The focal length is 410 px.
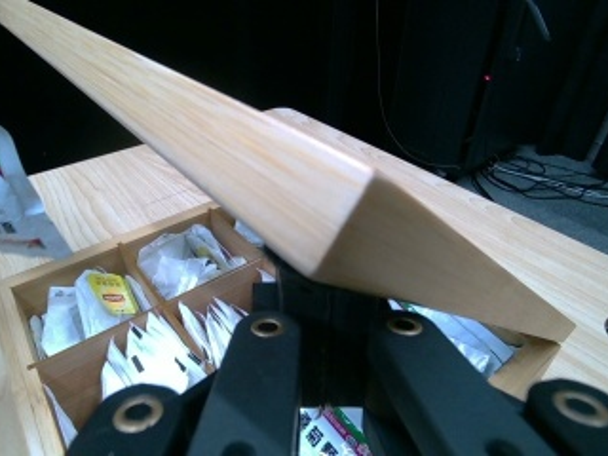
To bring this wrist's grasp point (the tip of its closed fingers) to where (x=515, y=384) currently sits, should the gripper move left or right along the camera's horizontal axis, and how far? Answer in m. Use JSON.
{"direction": "right", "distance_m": 0.097}

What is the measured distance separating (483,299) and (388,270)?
4.2 centimetres

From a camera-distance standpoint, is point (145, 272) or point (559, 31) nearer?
point (145, 272)

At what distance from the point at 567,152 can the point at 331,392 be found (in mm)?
2531

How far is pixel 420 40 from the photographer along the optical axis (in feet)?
5.591

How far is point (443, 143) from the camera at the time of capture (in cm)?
184.0

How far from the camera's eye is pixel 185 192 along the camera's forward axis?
1.523 feet

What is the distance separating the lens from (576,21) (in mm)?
1885

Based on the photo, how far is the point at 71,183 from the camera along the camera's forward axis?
1.555ft

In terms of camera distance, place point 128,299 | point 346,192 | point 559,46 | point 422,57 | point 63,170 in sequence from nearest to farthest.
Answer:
1. point 346,192
2. point 128,299
3. point 63,170
4. point 422,57
5. point 559,46

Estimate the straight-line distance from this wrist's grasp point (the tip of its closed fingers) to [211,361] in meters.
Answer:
0.116

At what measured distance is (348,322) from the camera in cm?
7.7

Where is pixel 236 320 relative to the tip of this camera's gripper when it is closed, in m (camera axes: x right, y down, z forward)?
(-0.039, 0.046, 0.120)

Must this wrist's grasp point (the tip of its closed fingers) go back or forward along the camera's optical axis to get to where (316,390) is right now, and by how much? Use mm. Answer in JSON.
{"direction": "back", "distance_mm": 32}

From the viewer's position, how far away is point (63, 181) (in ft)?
1.572

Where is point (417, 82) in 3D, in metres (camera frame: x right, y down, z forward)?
(0.478, -0.619, 1.793)

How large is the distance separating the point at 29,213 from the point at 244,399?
18.9cm

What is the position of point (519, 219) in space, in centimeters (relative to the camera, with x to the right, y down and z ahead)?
(22.1, -0.9, 44.0)

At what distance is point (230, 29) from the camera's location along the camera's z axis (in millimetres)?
1101

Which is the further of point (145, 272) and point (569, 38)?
point (569, 38)

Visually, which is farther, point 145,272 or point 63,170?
point 63,170

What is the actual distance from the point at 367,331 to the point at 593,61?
2.429m

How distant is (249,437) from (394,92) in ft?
6.485

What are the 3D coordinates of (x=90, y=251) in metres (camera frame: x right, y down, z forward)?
(-0.141, 0.016, 0.262)

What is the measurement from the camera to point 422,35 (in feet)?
5.547

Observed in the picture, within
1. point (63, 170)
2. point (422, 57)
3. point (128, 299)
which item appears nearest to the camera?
point (128, 299)

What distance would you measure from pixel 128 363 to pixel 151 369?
0.045ft
